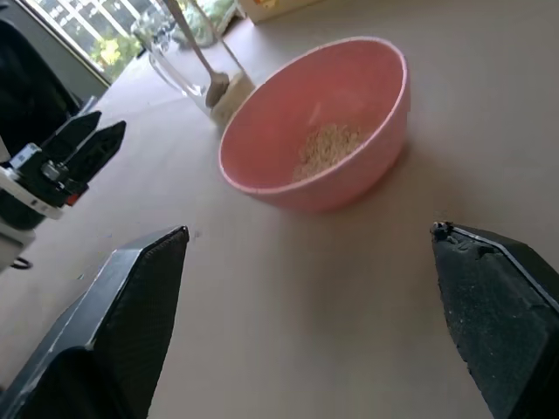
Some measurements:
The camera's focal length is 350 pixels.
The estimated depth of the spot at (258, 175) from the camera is 25.8 cm.
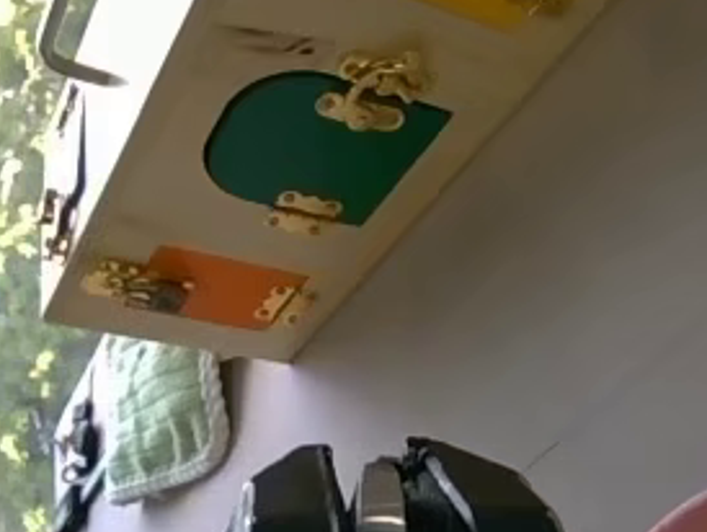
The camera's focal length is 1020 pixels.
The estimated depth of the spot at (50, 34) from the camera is 39.3 cm.
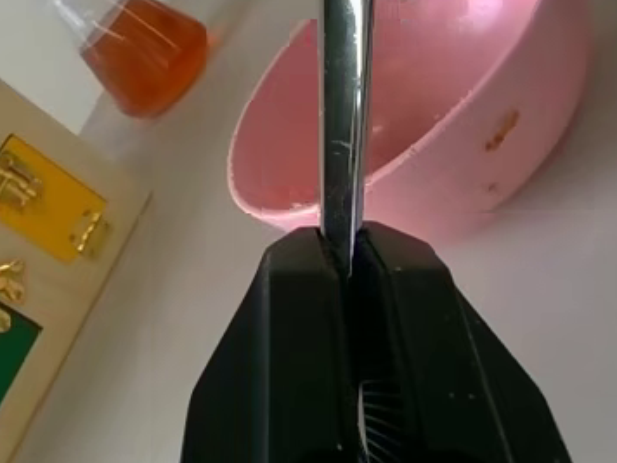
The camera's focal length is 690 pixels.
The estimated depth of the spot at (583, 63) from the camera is 19.5 cm.
